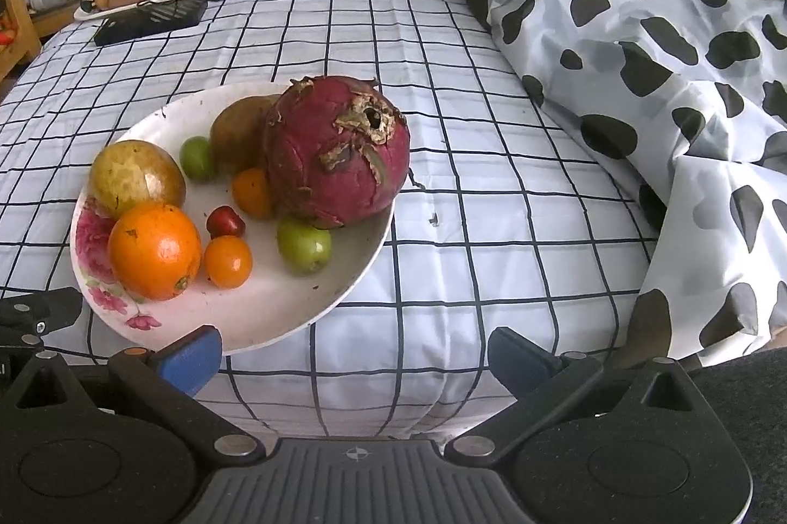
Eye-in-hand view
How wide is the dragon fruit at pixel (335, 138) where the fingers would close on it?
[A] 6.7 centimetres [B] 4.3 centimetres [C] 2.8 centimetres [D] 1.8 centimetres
A
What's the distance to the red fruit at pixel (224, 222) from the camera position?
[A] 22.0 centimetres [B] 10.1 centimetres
A
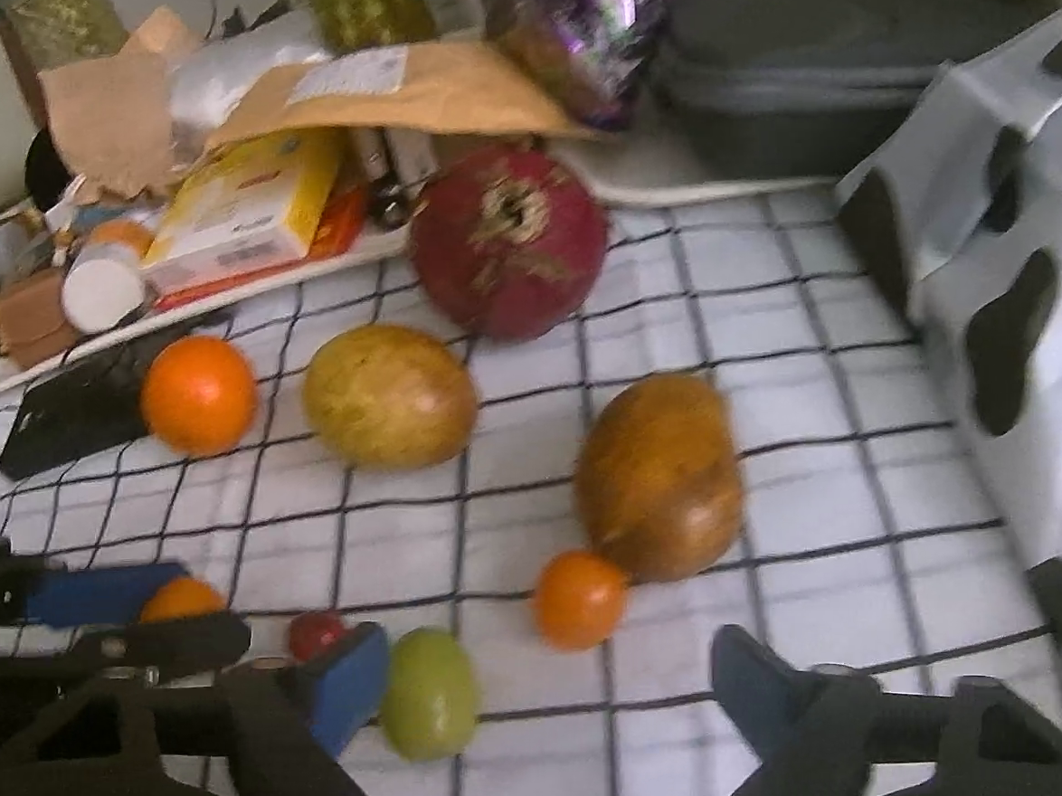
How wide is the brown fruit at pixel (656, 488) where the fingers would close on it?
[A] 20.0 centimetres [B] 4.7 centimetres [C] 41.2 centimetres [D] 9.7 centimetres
B
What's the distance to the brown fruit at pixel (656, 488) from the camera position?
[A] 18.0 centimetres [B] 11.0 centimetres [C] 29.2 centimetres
A
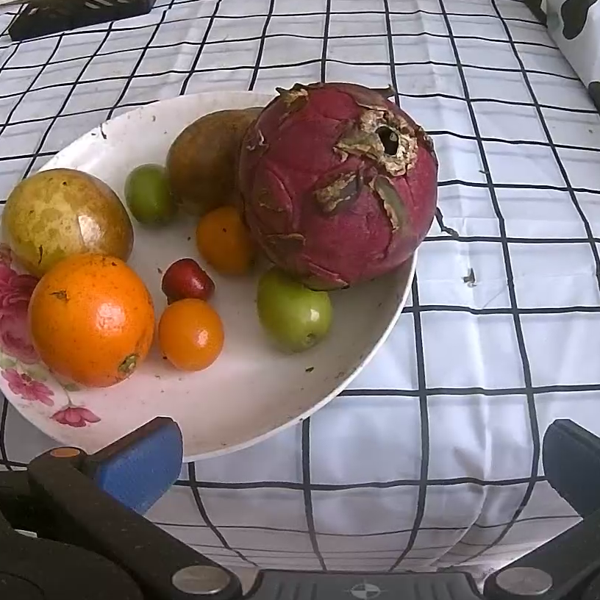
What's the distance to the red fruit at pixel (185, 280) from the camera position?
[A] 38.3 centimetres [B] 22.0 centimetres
B
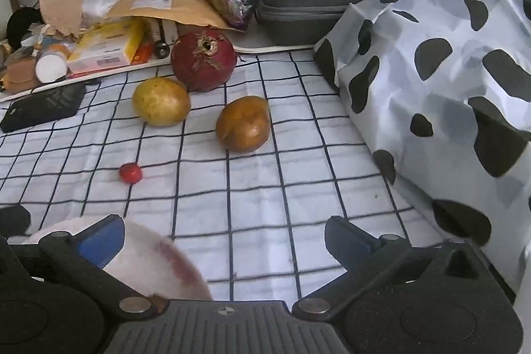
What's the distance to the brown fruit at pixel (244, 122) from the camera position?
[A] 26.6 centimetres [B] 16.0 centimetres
A
